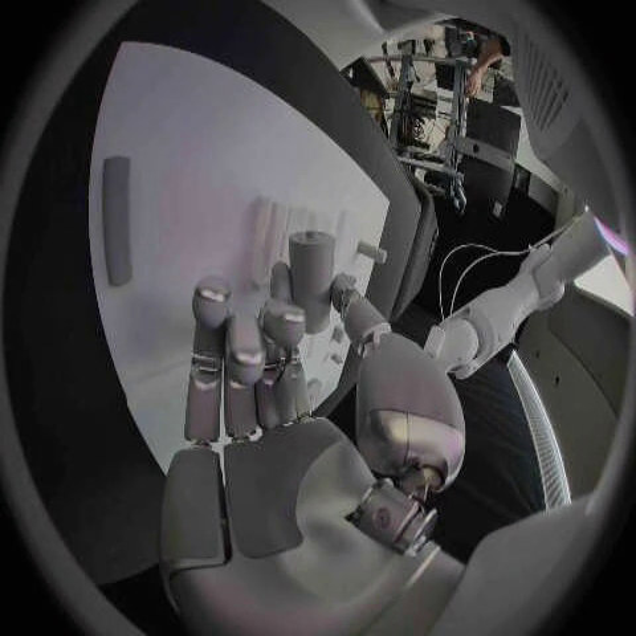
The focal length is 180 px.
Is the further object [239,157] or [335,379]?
[335,379]

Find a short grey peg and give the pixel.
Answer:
(313, 272)

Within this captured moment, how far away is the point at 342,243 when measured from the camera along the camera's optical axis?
0.23m

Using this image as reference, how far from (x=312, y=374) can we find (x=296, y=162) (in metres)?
0.26

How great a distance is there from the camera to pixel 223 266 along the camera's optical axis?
12.2 centimetres

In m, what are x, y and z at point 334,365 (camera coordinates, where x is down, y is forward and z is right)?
(0.085, 0.383, 0.044)

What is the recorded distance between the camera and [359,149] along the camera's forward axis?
7.60 inches

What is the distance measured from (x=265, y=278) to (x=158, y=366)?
4.27 inches

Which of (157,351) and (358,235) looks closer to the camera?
(157,351)

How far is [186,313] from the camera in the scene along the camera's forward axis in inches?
4.33

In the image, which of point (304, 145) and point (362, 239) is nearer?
point (304, 145)

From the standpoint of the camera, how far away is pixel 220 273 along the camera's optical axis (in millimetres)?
122

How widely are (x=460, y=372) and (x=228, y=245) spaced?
1.432ft

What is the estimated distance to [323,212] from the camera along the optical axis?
0.605 ft

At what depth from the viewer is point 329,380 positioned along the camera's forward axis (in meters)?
0.40

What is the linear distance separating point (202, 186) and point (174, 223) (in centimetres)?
2.6

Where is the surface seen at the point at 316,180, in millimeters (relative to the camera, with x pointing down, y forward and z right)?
(-109, 159, 1)

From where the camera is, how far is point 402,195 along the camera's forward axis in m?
0.36
